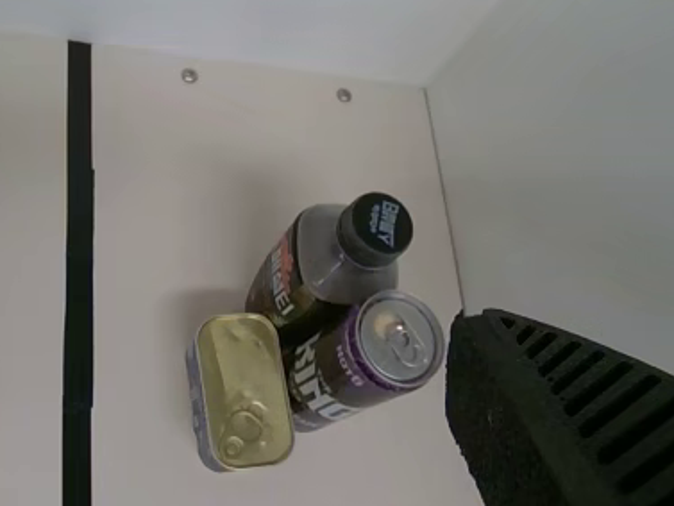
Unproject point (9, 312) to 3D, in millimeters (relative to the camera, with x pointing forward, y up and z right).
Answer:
(448, -39, -219)

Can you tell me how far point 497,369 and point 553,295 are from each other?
0.435m

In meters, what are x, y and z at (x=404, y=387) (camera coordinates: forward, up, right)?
(0.377, -0.072, 0.035)

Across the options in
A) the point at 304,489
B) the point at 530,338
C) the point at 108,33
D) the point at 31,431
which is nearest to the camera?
the point at 530,338

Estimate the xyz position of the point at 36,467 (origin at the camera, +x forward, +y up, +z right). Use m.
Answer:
(0.418, -0.135, -0.189)

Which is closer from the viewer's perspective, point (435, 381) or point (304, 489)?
point (304, 489)

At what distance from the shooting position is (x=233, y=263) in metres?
0.529

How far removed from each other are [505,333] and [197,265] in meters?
0.430

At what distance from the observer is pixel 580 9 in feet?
1.645

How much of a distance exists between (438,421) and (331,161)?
0.229 m

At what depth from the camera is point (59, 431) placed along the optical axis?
17.00 inches

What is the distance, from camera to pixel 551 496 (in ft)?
0.259

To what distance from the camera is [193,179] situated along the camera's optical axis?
542 mm

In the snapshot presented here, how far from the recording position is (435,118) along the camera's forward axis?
65.9 cm

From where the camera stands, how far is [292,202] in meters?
0.571

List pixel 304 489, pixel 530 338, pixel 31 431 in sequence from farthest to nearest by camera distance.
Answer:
pixel 304 489, pixel 31 431, pixel 530 338

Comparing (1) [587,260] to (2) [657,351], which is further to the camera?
(1) [587,260]

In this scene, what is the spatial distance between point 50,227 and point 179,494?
20.6 cm

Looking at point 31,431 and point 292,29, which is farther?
point 292,29

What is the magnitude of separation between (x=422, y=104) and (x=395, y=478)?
341 mm

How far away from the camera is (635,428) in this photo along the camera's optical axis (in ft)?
0.275

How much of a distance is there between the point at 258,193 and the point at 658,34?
29.1 cm

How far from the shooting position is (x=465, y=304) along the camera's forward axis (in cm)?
60.1
